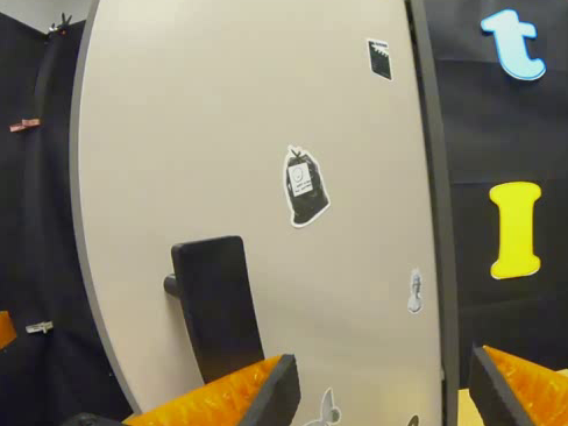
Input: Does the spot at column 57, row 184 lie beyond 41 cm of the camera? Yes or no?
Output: Yes.
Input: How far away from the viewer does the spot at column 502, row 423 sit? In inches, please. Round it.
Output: The camera is 3 in from the spot at column 502, row 423.
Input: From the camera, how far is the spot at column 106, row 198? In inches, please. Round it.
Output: Somewhere near 5 in.
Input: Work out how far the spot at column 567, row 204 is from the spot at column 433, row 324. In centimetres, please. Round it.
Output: It comes to 67 cm.
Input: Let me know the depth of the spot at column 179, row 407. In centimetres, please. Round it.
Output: 10 cm or so.
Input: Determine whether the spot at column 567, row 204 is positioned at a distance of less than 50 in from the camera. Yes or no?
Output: Yes.
